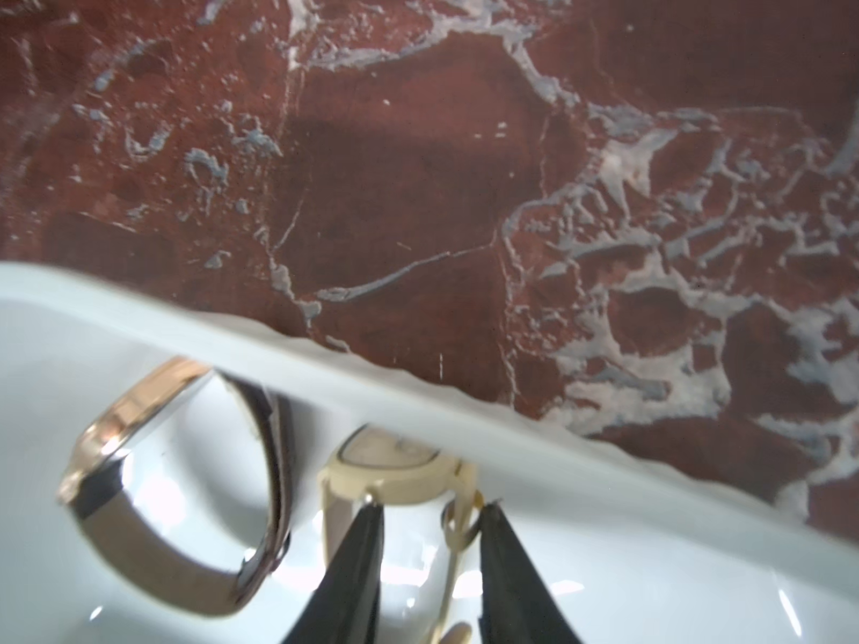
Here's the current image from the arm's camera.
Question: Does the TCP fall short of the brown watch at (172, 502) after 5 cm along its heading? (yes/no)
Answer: no

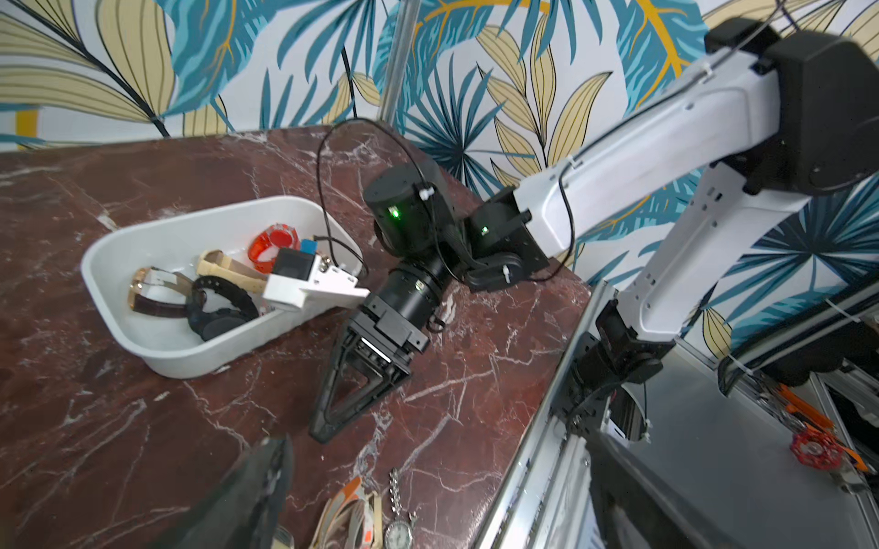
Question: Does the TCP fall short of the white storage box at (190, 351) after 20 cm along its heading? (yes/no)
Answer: no

